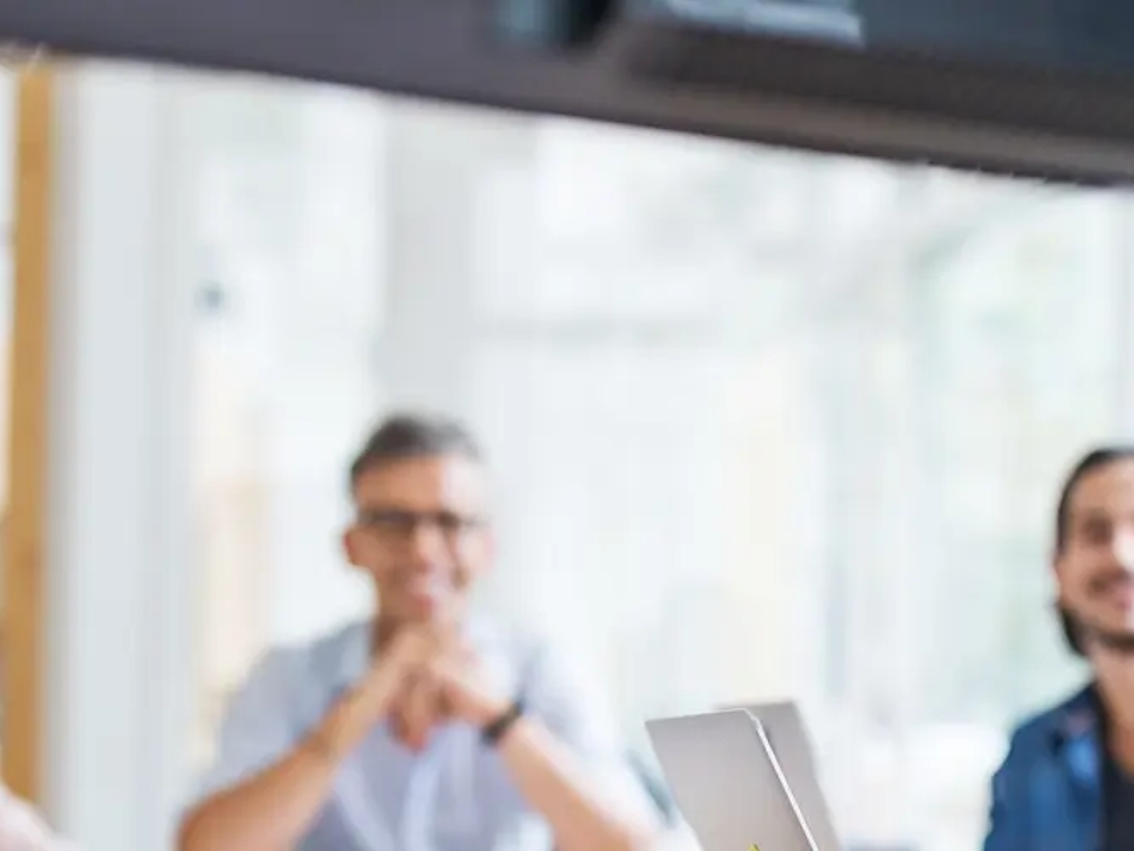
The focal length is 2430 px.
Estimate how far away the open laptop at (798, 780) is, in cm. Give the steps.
Edge pixels: (752, 701), (843, 850)
Actual size ≈ 9.5 cm
Size in the image = √((843 - 752)² + (850 - 701)²) = 175 px
Depth = focal length · actual size / size in the image = 2430 · 9.5 / 175 = 131.9 cm
